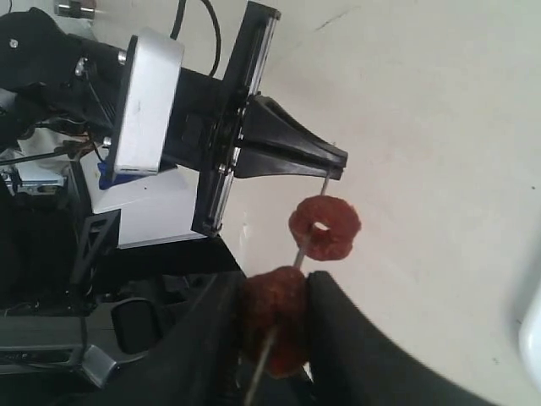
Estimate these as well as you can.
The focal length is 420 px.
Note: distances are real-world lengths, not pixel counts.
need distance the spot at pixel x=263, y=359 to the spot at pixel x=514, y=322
21.9 cm
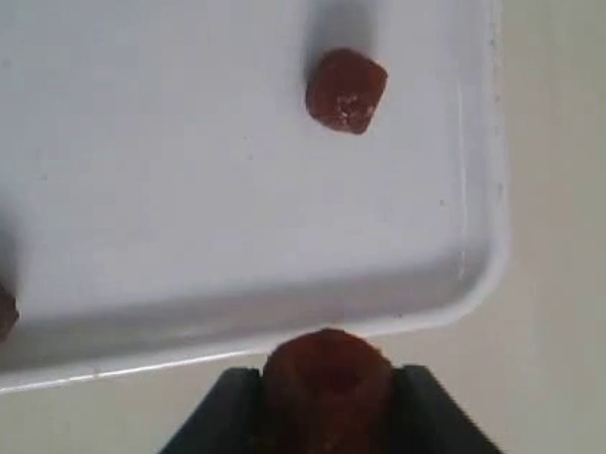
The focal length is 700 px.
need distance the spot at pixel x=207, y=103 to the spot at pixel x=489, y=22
10.1 cm
